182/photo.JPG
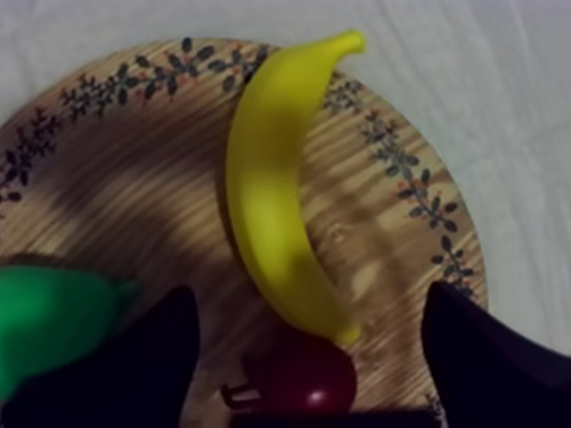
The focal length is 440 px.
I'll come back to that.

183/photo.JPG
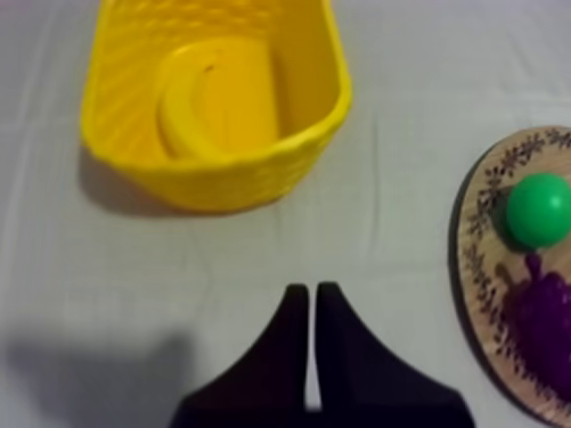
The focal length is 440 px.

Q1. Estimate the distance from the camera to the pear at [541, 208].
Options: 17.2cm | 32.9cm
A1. 32.9cm

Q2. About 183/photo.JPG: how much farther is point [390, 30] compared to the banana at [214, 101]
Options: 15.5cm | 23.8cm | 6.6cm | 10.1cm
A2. 6.6cm

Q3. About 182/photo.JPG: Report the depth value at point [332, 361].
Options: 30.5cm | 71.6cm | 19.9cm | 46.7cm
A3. 19.9cm

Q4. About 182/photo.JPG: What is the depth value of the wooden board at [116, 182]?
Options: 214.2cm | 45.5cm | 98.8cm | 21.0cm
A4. 21.0cm

